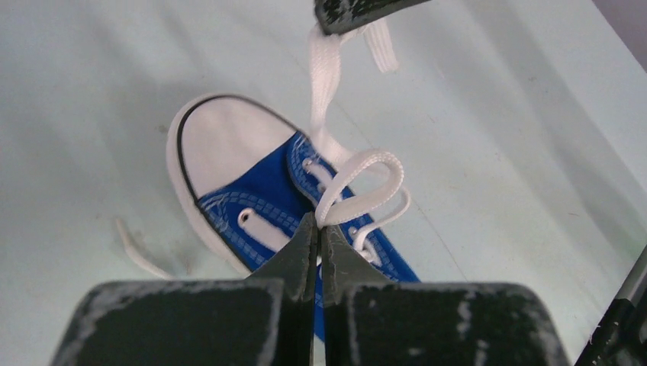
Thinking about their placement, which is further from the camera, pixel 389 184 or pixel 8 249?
pixel 8 249

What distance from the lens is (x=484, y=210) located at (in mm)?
278

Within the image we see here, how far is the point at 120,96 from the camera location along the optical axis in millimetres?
205

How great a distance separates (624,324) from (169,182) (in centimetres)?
39.5

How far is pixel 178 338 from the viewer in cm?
3.1

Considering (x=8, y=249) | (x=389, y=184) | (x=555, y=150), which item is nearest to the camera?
(x=389, y=184)

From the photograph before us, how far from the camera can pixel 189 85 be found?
8.74 inches

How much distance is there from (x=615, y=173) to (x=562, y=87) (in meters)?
0.110

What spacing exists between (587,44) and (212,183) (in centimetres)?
48.9

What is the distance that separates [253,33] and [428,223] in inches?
7.83

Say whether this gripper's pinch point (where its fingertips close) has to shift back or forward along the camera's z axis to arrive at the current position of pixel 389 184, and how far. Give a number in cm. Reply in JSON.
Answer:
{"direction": "back", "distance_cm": 3.5}

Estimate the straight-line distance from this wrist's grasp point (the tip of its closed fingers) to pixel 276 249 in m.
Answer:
0.029

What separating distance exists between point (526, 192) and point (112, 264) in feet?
1.079

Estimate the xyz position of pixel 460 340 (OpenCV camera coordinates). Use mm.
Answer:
(13, 15, 31)

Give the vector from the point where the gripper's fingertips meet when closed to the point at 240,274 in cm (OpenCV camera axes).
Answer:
(-4.9, 3.7, 5.0)

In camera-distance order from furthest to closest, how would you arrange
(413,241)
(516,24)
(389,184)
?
(516,24) > (413,241) > (389,184)

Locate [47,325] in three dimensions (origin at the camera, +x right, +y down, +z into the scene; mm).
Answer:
(-139, 71, 163)

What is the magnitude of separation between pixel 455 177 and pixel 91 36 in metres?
0.285

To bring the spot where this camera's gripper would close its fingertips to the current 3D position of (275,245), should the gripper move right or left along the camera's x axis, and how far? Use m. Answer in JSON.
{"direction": "left", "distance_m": 0.023}

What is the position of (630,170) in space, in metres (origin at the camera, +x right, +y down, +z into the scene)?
(0.342, -0.015, 0.365)

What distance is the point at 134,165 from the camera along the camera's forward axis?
0.645 ft

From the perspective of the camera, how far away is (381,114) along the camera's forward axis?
270mm

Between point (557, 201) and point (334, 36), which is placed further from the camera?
point (557, 201)

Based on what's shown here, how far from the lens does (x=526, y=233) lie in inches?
11.31

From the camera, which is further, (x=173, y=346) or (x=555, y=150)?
(x=555, y=150)

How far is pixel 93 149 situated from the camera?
0.628ft

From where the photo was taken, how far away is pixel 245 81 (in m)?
0.237
